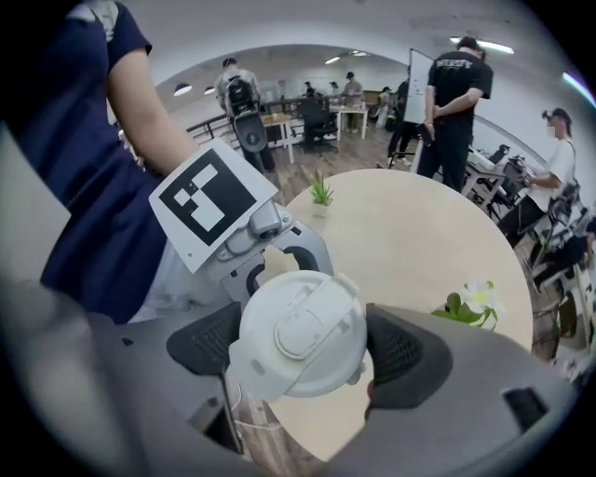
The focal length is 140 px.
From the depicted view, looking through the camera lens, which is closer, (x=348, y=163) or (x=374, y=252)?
(x=374, y=252)

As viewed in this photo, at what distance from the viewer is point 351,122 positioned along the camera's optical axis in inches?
110.95

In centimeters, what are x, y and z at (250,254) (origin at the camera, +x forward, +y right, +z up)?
(12.4, -4.7, -1.8)

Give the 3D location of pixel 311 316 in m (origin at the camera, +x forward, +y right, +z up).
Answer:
(0.069, 0.005, -0.043)

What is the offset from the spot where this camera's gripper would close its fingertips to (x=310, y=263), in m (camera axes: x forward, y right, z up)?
(0.048, 0.016, 0.022)

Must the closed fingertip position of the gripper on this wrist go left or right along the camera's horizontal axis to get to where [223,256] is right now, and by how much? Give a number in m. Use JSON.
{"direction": "left", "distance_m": 0.061}

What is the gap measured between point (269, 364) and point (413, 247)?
0.396 m

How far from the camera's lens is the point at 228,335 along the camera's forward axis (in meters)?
0.065

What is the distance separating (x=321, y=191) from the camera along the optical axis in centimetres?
33.4

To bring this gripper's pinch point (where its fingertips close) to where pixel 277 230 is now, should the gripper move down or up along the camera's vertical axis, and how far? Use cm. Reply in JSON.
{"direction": "up", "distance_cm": 5.7}

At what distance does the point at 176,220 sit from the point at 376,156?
2.877m

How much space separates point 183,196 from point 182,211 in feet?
0.033

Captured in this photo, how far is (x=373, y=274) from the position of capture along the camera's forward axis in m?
0.280

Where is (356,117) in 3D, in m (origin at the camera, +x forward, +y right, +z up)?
(2.653, 1.287, 2.820)

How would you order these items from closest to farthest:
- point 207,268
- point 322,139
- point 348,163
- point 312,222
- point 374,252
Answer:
1. point 207,268
2. point 374,252
3. point 312,222
4. point 348,163
5. point 322,139

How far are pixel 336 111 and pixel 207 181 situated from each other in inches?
130.11

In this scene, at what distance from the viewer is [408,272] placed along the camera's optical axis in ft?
0.890

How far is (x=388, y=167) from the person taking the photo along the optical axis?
192.0 cm

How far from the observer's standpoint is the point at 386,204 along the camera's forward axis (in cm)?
40.6

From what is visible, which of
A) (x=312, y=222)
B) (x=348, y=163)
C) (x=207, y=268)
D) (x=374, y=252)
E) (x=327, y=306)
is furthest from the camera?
(x=348, y=163)

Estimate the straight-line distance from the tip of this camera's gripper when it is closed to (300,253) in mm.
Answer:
57

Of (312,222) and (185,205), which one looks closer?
(185,205)

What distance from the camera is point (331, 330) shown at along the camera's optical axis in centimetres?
6.5

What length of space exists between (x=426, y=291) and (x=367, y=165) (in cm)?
228.3

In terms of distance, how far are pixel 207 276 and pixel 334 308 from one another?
0.376 feet

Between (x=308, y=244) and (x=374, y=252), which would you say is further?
(x=374, y=252)

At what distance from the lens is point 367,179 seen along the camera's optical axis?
1.641 feet
